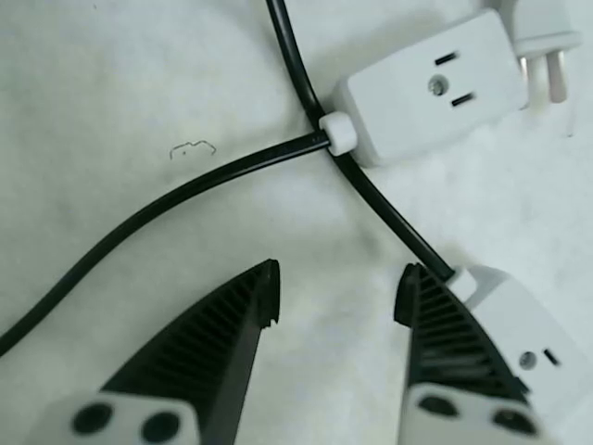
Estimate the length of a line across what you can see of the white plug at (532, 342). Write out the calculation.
Actual span ≈ 5.0 cm
Edges: (479, 266), (575, 405)
Span in pixels = √((575 − 479)² + (405 − 266)²) = 169 px
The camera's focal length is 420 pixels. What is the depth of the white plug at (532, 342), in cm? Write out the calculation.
Distance = focal length × actual span / span in pixels = 420 × 5.0 / 169 = 12.4 cm
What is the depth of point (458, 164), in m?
0.14
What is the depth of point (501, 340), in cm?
12.4
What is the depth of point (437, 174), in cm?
14.1
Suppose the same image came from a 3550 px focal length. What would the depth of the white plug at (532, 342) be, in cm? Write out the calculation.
Distance = focal length × actual span / span in pixels = 3550 × 5.0 / 169 = 105.0 cm
